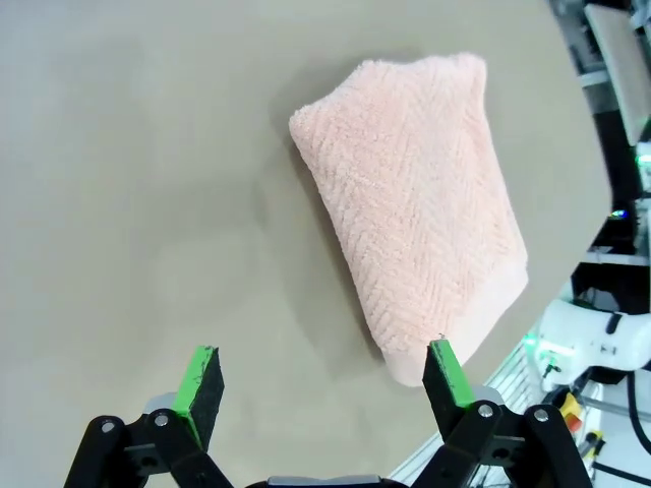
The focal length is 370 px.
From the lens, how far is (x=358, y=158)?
242mm

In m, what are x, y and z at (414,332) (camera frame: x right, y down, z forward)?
(0.067, 0.062, 0.266)

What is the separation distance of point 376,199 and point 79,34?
0.256 metres

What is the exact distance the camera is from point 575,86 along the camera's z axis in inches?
21.64

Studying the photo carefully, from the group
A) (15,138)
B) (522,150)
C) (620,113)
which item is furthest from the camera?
(620,113)

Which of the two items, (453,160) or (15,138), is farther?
(453,160)

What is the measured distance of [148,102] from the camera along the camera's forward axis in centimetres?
22.9

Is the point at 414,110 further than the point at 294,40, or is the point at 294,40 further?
the point at 294,40

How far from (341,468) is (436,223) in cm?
24.6

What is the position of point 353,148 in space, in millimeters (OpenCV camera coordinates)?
(19, -67, 240)

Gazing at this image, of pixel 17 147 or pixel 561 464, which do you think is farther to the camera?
pixel 17 147

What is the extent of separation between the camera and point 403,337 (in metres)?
0.268

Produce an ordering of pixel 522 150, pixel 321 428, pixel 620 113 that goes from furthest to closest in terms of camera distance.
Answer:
pixel 620 113 → pixel 522 150 → pixel 321 428

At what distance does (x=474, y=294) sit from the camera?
0.978ft

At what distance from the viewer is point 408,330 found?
0.870 ft

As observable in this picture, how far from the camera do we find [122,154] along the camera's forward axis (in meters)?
0.223

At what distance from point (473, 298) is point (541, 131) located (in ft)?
1.112

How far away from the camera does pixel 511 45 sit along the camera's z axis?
43.8 cm

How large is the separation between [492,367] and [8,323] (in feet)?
1.639

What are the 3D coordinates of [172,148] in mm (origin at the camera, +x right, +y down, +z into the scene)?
(-108, -71, 240)

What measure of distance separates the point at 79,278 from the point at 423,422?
35.5 centimetres

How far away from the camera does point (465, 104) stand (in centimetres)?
28.7

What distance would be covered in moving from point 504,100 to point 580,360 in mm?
547
